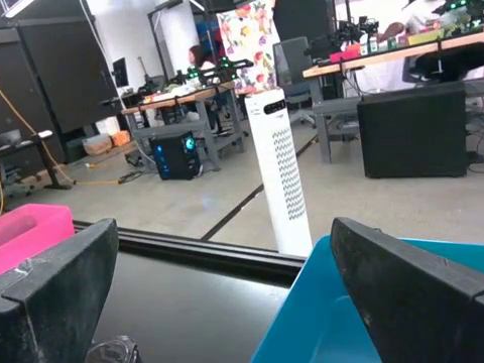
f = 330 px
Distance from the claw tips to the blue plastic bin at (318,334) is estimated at 226 millimetres.
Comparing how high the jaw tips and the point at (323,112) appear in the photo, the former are lower.
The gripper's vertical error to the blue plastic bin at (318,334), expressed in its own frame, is 168 millimetres down.
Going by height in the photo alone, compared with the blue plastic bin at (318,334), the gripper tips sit higher.
